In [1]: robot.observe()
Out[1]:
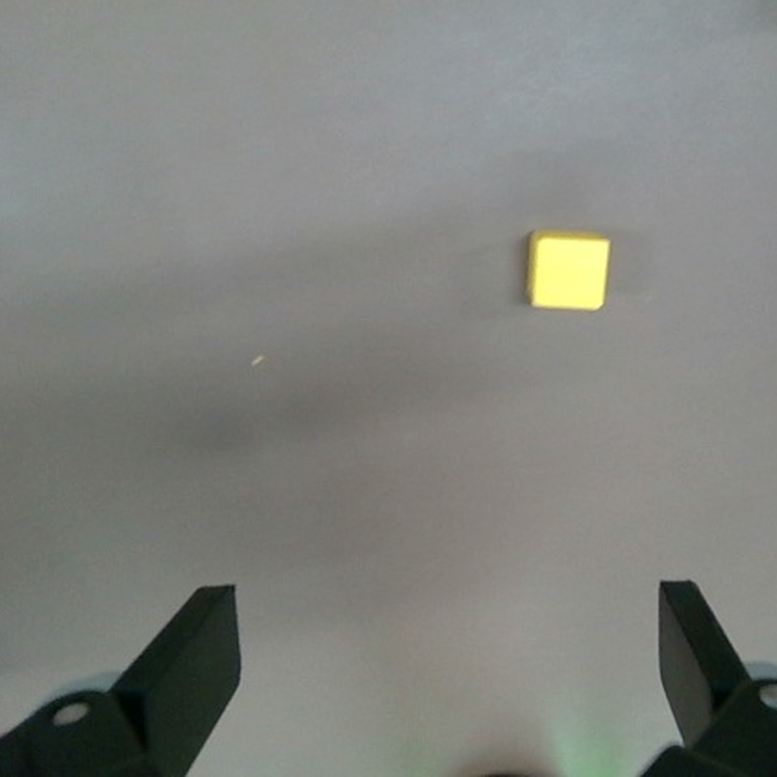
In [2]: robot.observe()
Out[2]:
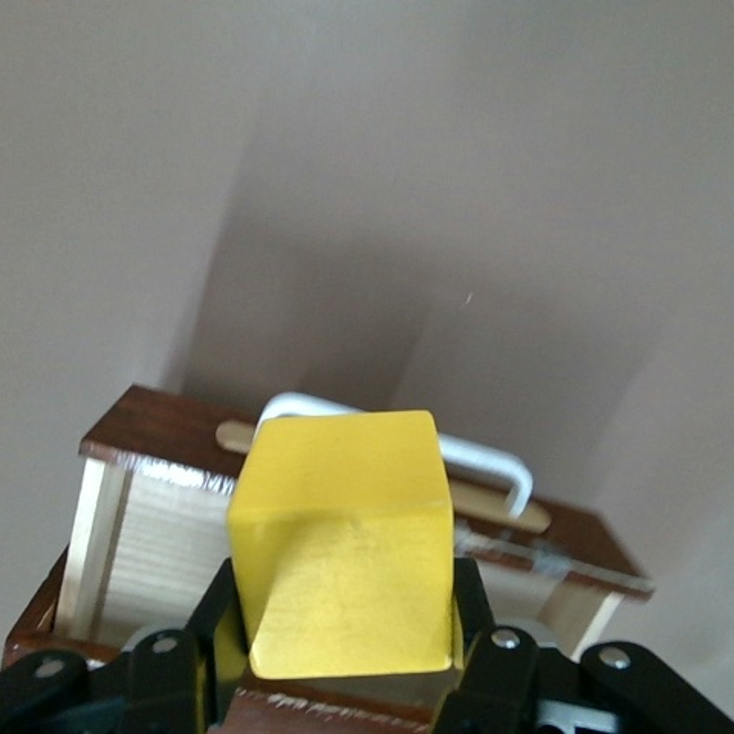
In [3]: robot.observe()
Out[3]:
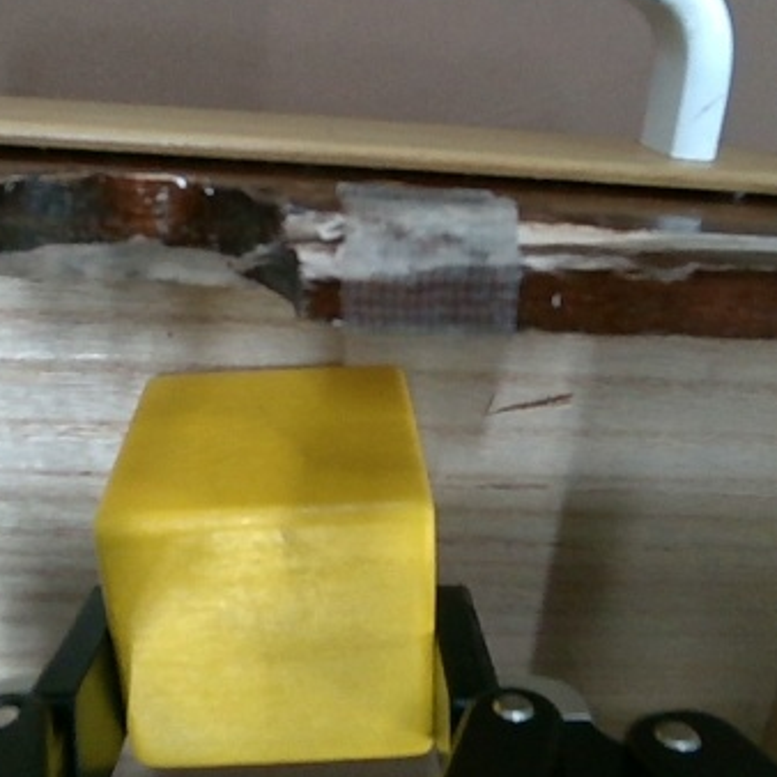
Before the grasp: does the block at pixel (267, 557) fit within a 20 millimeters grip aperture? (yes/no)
No
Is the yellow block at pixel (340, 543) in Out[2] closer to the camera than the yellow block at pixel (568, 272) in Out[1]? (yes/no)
Yes
